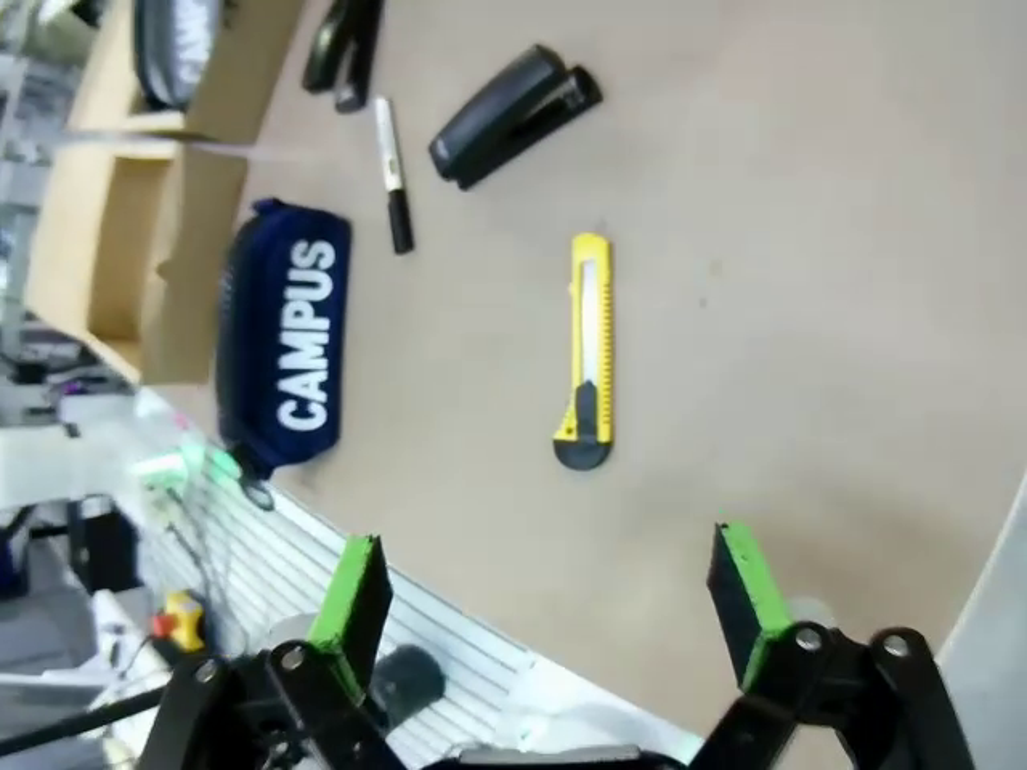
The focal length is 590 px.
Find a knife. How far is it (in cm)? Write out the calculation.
Location: (589, 344)
Edge pixels: (583, 233), (583, 470)
Apparent size = 470 - 233 = 237 px
Actual size ~ 14.7 cm
Distance = focal length * actual size / apparent size = 590 * 14.7 / 237 = 36.6 cm
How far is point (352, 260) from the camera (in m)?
0.46
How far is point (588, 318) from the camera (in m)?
0.36
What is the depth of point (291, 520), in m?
0.72
